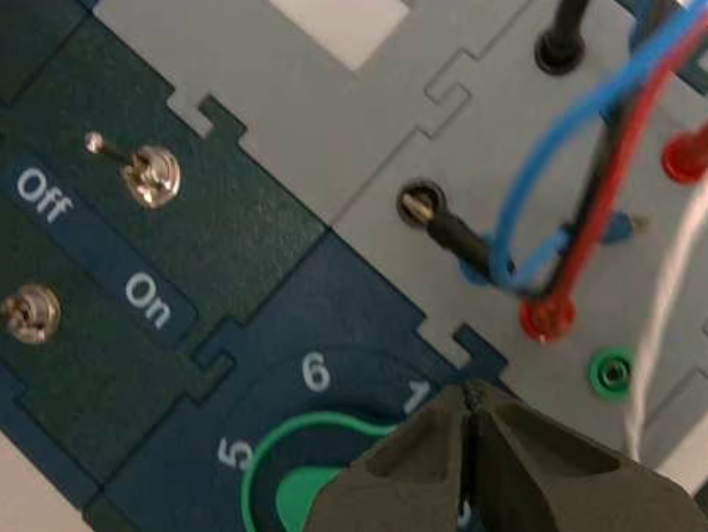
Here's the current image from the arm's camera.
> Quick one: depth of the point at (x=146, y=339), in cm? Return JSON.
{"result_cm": 18.5}
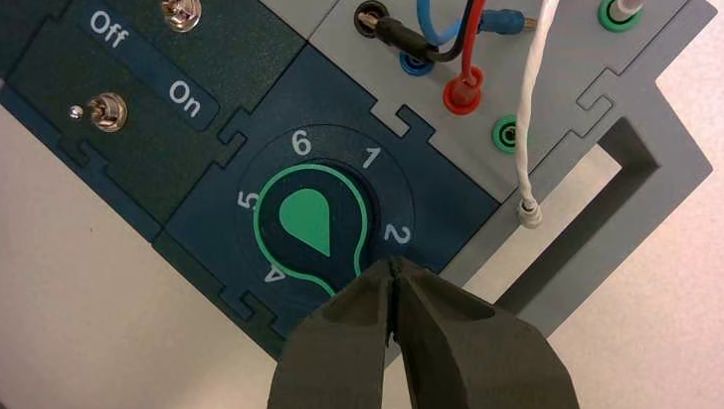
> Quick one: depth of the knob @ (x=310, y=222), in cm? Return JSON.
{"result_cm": 15.1}
